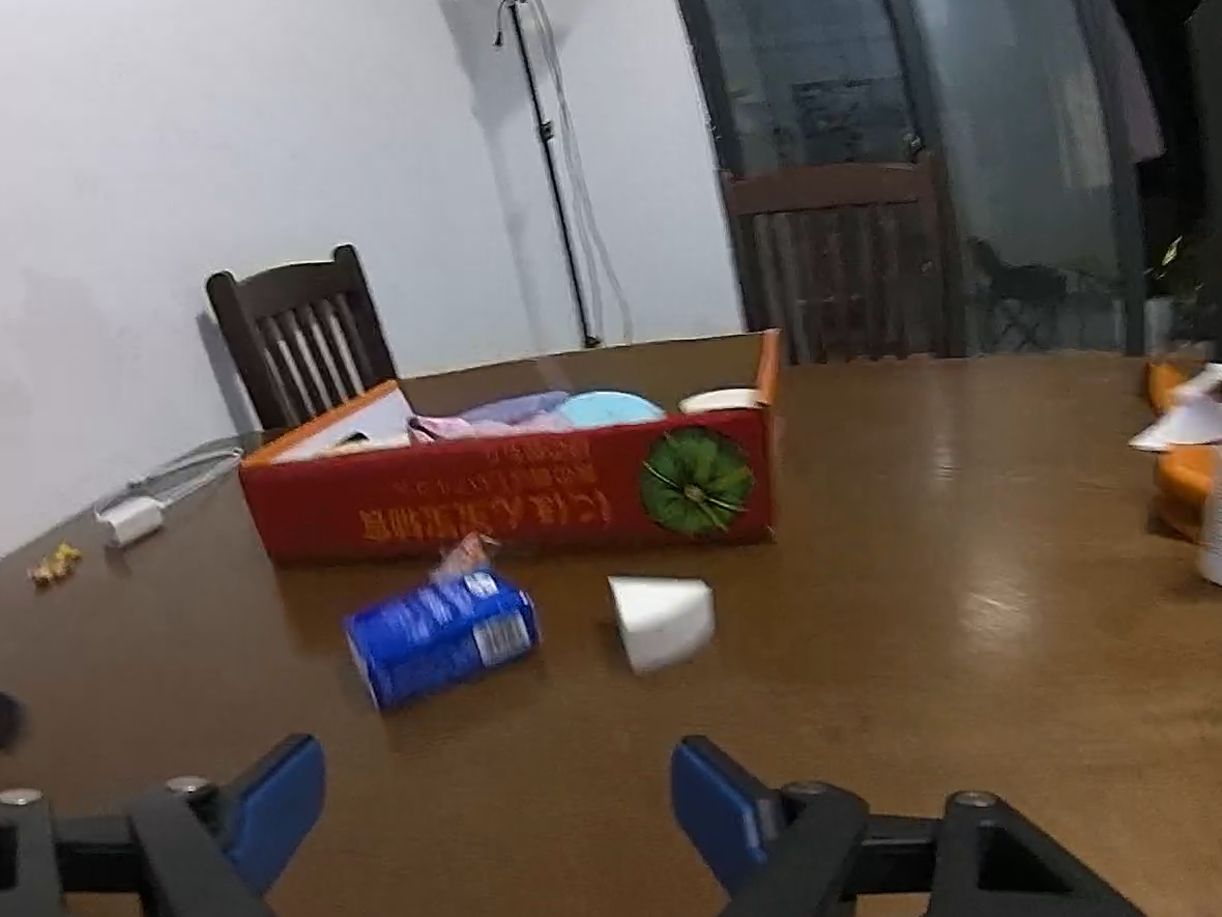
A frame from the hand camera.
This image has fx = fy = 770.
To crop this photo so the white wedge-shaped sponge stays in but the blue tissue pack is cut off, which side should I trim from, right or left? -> left
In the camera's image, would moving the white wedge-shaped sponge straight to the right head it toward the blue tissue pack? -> no
